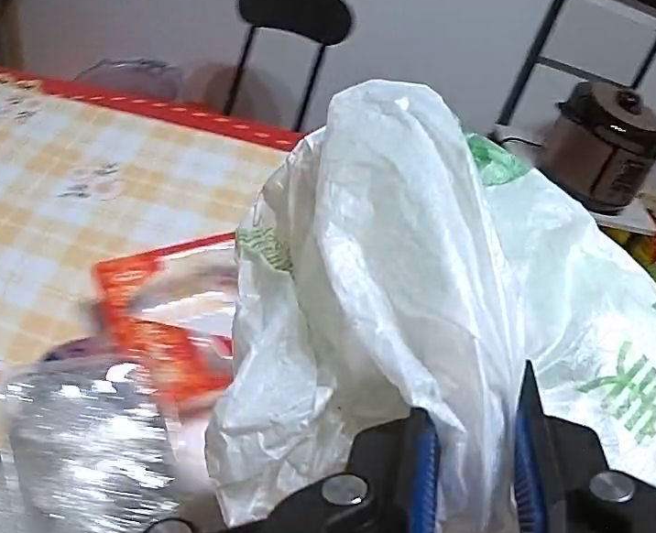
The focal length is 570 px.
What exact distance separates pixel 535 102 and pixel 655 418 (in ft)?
5.125

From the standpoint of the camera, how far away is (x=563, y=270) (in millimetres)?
129

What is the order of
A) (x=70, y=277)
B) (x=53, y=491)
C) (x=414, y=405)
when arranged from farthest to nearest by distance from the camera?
1. (x=70, y=277)
2. (x=53, y=491)
3. (x=414, y=405)

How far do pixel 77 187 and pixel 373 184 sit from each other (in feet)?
1.613

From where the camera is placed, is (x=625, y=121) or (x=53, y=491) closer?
(x=53, y=491)

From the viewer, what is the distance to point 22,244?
46.5cm

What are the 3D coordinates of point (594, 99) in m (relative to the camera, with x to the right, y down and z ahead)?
(0.604, -0.393, 1.166)

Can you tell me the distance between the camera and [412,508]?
0.074 meters

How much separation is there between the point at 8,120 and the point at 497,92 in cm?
128.3

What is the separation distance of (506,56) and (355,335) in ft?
4.893

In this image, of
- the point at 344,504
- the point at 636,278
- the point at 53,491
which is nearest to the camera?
the point at 344,504

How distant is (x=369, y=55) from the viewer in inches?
55.83

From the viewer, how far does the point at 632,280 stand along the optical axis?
0.133m

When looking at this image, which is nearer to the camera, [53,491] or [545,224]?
[545,224]

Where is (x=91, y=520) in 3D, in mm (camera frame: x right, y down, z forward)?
(-140, 138, 274)

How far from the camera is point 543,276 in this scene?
127 mm

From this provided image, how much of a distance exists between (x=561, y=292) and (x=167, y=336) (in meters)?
0.306

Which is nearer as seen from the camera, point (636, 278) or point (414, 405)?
point (414, 405)

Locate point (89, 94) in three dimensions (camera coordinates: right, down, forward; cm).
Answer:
(-31.6, -20.8, 65.7)

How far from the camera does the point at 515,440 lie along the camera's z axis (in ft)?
0.298

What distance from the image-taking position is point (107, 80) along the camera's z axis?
1362mm

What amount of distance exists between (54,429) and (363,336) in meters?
0.262

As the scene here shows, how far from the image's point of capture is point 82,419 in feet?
0.989
